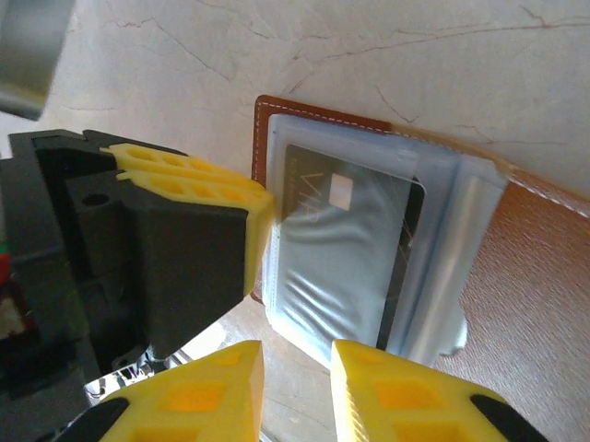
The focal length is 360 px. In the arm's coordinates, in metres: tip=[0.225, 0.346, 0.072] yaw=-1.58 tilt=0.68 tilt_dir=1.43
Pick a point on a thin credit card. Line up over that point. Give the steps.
Thin credit card: at (333, 195)
Going straight down, the gripper lands at: (377, 284)
Error right in the picture ≈ -0.019 m
Error up in the picture ≈ 0.029 m
Picture right, in the arm's axes = (cos(yaw), sin(yaw)) = (cos(-1.58), sin(-1.58)) = (-0.009, -1.000)
Picture up, in the arm's axes = (-sin(yaw), cos(yaw)) = (1.000, -0.009)
Move = error right · picture right + error up · picture up = -0.019 · (-0.009, -1.000) + 0.029 · (1.000, -0.009) = (0.029, 0.019) m
New position = tip + move = (0.225, 0.346) + (0.029, 0.019) = (0.254, 0.365) m
Distance to move = √(0.029² + 0.019²) = 0.035 m
Lined up to begin with (within 0.02 m)? 0.035 ≥ 0.02, so no
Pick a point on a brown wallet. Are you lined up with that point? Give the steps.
Brown wallet: at (525, 298)
Going straight down, the gripper lands at: (377, 284)
Error right in the picture ≈ 0.042 m
Error up in the picture ≈ 0.004 m
Picture right, in the arm's axes = (cos(yaw), sin(yaw)) = (cos(-1.58), sin(-1.58)) = (-0.009, -1.000)
Picture up, in the arm's axes = (-sin(yaw), cos(yaw)) = (1.000, -0.009)
Move = error right · picture right + error up · picture up = 0.042 · (-0.009, -1.000) + 0.004 · (1.000, -0.009) = (0.004, -0.042) m
New position = tip + move = (0.225, 0.346) + (0.004, -0.042) = (0.229, 0.304) m
Distance to move = √(0.004² + (-0.042)²) = 0.042 m
Lined up (within 0.02 m)? 0.042 ≥ 0.02, so no
